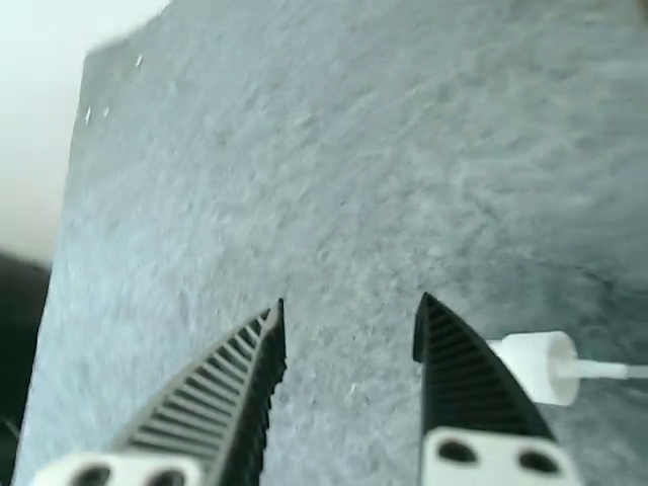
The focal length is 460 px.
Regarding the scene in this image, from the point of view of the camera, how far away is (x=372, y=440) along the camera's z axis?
0.204 metres

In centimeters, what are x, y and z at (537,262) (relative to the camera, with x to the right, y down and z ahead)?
(8.5, 0.7, 18.3)

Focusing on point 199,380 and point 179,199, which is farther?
point 179,199

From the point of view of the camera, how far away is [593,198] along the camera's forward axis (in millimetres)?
177

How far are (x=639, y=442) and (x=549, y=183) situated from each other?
10.0 centimetres

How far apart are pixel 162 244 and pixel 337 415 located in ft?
0.711

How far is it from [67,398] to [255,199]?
0.783ft

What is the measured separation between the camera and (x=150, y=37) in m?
0.522

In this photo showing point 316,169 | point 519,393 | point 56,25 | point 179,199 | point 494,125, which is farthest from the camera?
point 56,25

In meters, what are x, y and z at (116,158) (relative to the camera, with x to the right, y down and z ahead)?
(-0.214, -0.090, 0.474)

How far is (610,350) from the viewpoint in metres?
0.160

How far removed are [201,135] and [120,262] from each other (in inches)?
5.18

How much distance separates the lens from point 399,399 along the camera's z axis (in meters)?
0.202

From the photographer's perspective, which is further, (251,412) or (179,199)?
(179,199)

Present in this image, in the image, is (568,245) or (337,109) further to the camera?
(337,109)

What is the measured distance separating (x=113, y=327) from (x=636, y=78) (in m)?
0.374

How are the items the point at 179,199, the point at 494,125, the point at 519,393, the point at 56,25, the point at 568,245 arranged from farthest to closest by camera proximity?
the point at 56,25, the point at 179,199, the point at 494,125, the point at 568,245, the point at 519,393

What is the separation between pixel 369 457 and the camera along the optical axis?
202mm

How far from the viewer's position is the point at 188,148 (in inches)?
15.42

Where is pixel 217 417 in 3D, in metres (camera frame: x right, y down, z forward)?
(-0.020, 0.033, 0.087)

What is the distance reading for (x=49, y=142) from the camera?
0.678 meters

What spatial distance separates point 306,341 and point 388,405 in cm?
5.9

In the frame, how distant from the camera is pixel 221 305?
0.297 m
